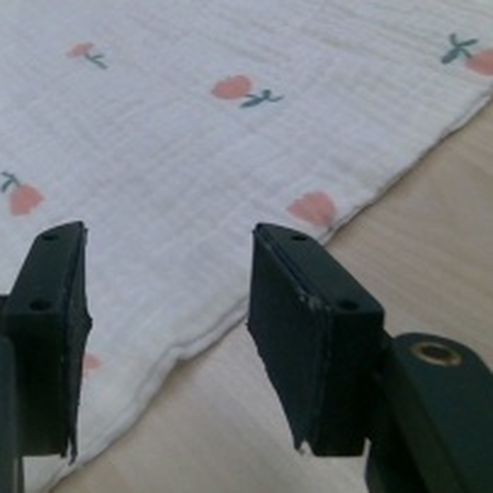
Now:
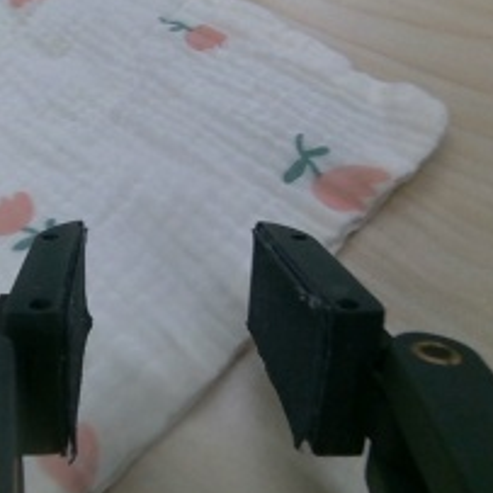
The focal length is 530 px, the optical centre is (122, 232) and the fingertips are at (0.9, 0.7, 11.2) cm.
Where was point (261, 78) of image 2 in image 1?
[417, 3]
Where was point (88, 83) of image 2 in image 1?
[278, 11]
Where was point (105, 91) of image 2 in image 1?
[293, 15]
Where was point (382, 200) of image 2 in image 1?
out of view
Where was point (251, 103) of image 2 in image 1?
[412, 17]
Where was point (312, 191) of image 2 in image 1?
[465, 66]
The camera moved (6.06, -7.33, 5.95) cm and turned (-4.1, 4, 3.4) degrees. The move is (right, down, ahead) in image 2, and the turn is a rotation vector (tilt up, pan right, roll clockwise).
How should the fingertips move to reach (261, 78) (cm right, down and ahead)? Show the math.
Same point in image 1: (417, 3)
Lens distortion: small
Without the rotation = (417, 3) rotated by (4.1, -4, -3.4) degrees = (365, -51)
Parallax in y = -51 - 78 = -129 px
Pixels from centre = -51 - 232 = -283 px
Depth = (focal length * move down - pixels from centre * move ahead) / parallax = (530 * (-7.33) - (-283) * 5.95) / (-129) = (-3884.9 - (-1683.85)) / (-129) = -2201.05 / (-129) = 17.1 cm
Right of the camera = (x - centre x) * depth / focal length = (261 - 122) * 17.1 / 530 = 4.5 cm
Down from the camera = (y - centre y) * depth / focal length = (78 - 232) * 17.1 / 530 = -5.0 cm
Offset = (right, down, depth) - fingertips = (4.5, -5.0, 17.1) - (0.9, 0.7, 11.2) = (3.6, -5.7, 5.9) cm
Between the fingers? no
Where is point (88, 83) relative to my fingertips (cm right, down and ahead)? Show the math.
Same point in image 1: (278, 11)
Lens distortion: small
Without the rotation = (278, 11) rotated by (4.1, -4, -3.4) degrees = (228, -39)
Parallax in x = 228 - 88 = 140 px
Pixels from centre = 228 - 122 = 106 px
Depth = (focal length * move right - pixels from centre * move ahead) / parallax = (530 * 6.06 - 106 * 5.95) / 140 = (3211.8 - 630.7) / 140 = 2581.1 / 140 = 18.4 cm
Right of the camera = (x - centre x) * depth / focal length = (88 - 122) * 18.4 / 530 = -1.2 cm
Down from the camera = (y - centre y) * depth / focal length = (83 - 232) * 18.4 / 530 = -5.2 cm
Offset = (right, down, depth) - fingertips = (-1.2, -5.2, 18.4) - (0.9, 0.7, 11.2) = (-2.1, -5.9, 7.2) cm
Between the fingers? no
